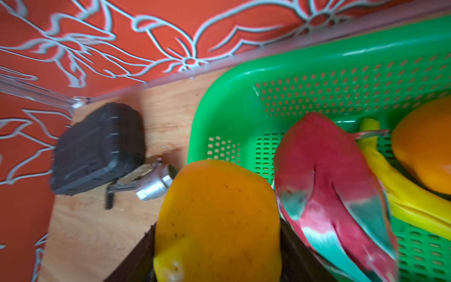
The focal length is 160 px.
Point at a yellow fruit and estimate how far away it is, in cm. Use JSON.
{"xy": [217, 220], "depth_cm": 7.0}
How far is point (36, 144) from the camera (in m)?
0.488
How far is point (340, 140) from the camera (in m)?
0.124
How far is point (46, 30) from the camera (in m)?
0.284
